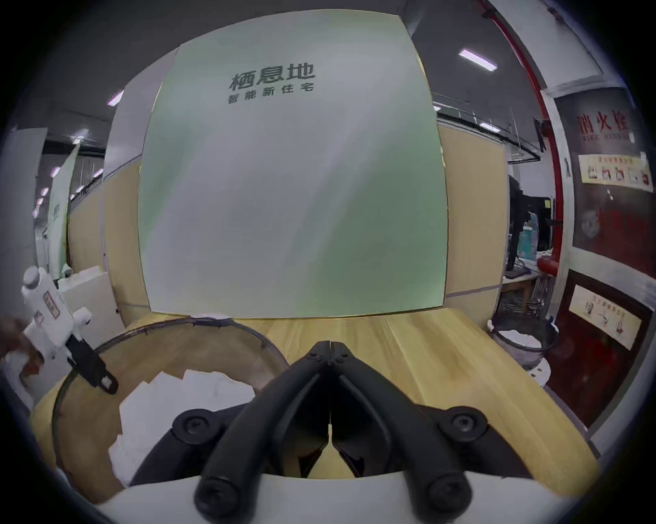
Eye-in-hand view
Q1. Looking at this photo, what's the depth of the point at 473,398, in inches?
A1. Roughly 9.1 in.

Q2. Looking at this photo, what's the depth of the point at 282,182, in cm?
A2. That's 51.9 cm.

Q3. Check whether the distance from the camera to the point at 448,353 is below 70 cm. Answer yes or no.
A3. yes

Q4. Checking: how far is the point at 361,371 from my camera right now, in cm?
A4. That's 7.6 cm.

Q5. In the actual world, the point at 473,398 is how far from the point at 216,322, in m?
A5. Close to 0.483 m.

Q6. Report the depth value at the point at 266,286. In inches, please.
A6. Approximately 22.4 in.

